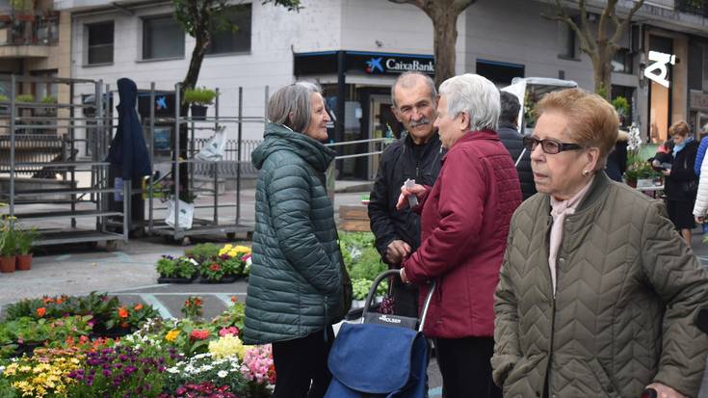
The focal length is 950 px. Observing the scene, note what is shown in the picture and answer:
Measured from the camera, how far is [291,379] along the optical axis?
453 cm

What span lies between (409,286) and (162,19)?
31109mm

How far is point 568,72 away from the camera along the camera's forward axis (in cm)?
3434

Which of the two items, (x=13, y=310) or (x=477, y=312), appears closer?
(x=477, y=312)

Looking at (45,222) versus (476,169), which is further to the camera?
(45,222)

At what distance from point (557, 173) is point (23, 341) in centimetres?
473

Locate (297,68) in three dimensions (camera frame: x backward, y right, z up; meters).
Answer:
(-29.58, -1.78, 4.06)

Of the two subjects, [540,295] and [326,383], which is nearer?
[540,295]

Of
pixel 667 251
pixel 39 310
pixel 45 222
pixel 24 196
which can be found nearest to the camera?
pixel 667 251

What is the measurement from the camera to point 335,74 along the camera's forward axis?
2902 cm

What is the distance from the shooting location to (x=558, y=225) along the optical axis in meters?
3.24

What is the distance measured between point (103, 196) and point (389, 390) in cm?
1198

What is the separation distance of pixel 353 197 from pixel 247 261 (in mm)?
14351

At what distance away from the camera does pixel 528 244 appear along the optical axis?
3.33m

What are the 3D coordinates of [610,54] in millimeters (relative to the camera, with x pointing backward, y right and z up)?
(-26375, 7139, 4026)

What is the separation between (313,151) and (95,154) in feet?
35.9

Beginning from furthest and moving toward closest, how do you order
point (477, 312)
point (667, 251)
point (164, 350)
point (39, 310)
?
point (39, 310)
point (164, 350)
point (477, 312)
point (667, 251)

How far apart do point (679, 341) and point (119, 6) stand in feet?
111

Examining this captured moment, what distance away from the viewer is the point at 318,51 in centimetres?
2916

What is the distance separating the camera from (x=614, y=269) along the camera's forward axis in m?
3.05

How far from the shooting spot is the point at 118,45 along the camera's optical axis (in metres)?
35.4

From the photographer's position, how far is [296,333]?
4.37 m

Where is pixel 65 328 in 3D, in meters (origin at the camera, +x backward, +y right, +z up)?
(-6.89, -2.10, -0.94)
